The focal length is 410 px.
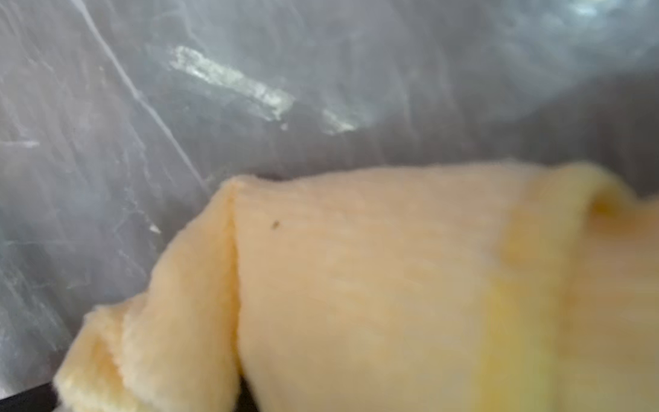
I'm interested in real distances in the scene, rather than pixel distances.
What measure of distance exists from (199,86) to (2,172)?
0.085 metres

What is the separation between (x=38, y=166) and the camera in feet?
0.348

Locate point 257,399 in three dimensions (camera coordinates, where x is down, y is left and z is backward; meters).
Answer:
(0.032, 0.014, -0.077)

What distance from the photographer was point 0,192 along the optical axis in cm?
11.6

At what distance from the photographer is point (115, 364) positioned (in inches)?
3.11

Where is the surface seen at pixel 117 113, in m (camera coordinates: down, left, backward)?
(-0.021, 0.053, -0.092)

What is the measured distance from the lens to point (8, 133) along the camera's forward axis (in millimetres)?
105

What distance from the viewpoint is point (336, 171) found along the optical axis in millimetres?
84

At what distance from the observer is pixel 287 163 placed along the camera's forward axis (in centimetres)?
8.6

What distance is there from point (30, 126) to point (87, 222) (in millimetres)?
32

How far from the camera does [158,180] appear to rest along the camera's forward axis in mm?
96

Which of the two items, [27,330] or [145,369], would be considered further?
[27,330]

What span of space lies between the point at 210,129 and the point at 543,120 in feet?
0.197

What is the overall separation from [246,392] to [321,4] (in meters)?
0.071

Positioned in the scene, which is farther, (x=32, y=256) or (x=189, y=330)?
(x=32, y=256)

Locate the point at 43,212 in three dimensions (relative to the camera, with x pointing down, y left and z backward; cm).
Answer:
(0.3, 9.0, -11.2)

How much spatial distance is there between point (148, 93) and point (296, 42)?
0.038m

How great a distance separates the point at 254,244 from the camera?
7.6cm

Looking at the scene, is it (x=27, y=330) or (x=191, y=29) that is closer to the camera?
(x=191, y=29)

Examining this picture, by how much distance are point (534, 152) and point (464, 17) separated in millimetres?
23

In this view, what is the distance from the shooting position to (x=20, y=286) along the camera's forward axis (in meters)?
0.129
